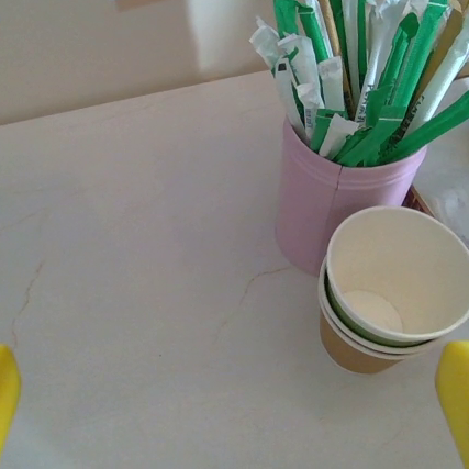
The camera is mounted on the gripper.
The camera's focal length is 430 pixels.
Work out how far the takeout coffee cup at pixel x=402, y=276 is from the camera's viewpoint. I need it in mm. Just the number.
313

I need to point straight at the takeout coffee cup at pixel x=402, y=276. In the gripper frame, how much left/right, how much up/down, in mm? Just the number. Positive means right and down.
(131, 111)

